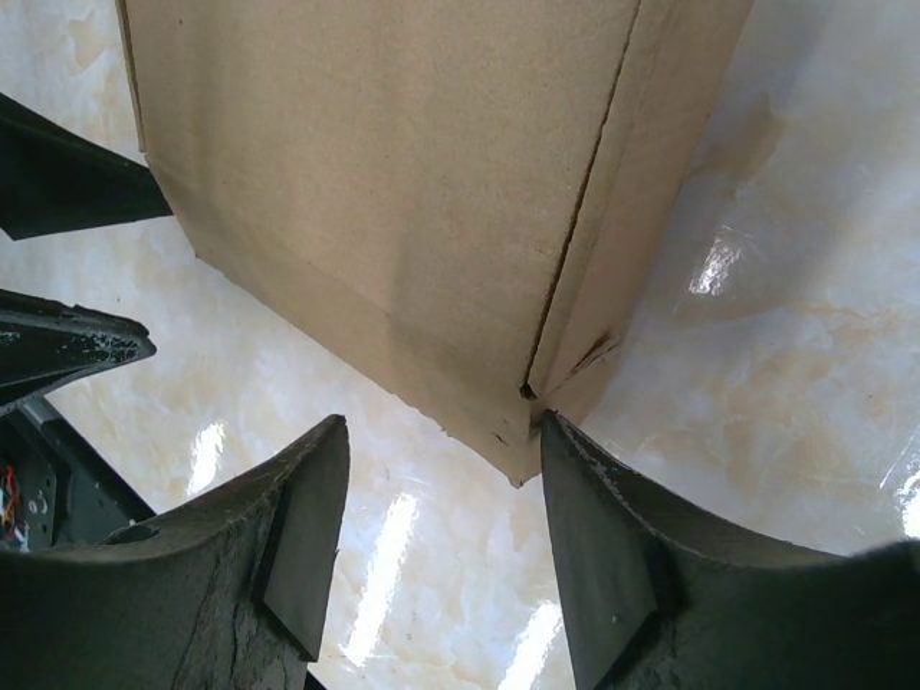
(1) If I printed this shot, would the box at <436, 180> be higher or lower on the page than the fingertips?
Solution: higher
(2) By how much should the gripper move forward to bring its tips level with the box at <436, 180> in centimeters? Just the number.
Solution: 2.6
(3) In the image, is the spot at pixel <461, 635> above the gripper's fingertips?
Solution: no
